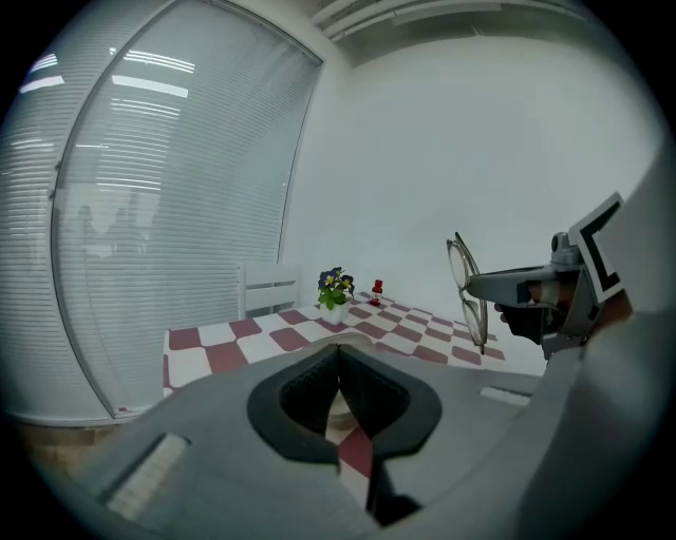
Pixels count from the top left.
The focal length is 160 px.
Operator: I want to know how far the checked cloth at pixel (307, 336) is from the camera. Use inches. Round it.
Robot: approximately 14 in
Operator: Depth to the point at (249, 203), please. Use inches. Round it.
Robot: approximately 26 in
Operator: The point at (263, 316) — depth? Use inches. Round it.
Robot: approximately 16 in
